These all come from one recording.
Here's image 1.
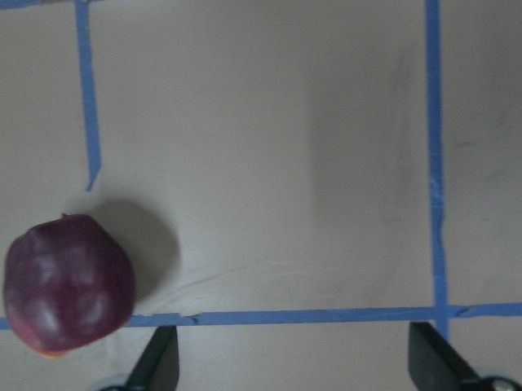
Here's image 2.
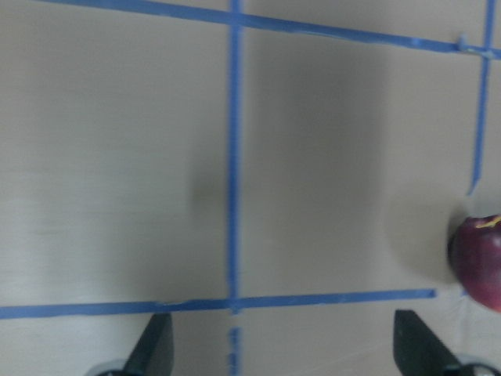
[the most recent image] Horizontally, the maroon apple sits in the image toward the right.
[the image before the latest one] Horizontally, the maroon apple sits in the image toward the left.
